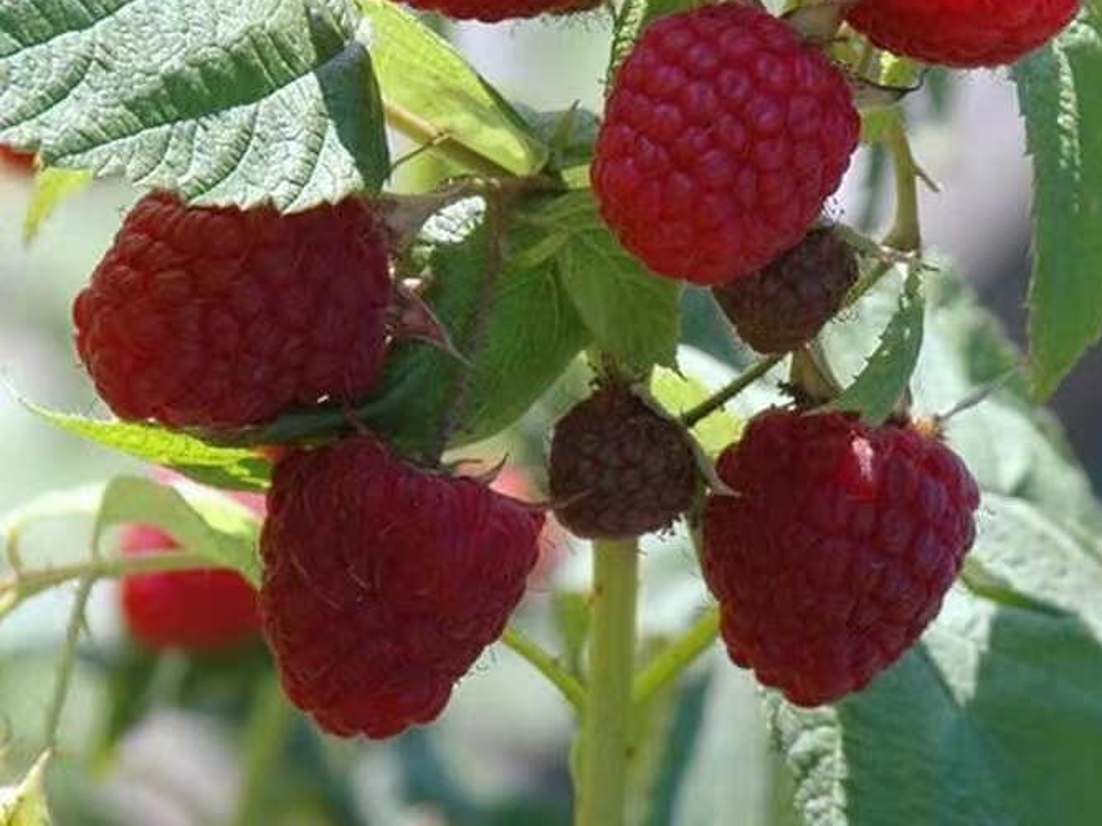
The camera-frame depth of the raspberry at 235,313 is 37.7 cm.
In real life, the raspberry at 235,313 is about 2.3 cm long.
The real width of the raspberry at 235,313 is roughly 1.6 cm.
